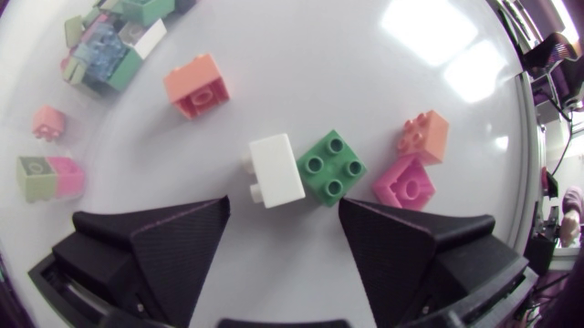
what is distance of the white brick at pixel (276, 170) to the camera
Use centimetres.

About 9.4 centimetres.

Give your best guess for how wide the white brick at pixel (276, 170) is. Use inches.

About 0.8 inches.

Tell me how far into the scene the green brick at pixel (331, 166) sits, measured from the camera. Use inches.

About 4.3 inches.

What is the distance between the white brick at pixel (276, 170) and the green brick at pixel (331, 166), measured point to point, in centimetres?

About 3.2 centimetres.

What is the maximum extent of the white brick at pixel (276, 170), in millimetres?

About 32 millimetres.

